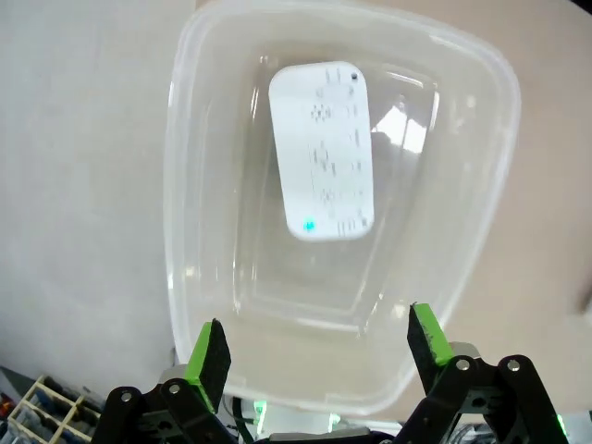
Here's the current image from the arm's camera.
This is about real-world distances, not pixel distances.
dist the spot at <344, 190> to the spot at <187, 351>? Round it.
Roughly 20 cm.
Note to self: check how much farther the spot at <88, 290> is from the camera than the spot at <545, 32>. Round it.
Roughly 127 cm.
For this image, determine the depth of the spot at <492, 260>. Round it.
Roughly 31 cm.
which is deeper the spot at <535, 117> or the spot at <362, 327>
The spot at <362, 327>.
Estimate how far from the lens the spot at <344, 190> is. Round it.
Roughly 25 cm.
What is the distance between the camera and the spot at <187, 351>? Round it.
Roughly 29 cm.
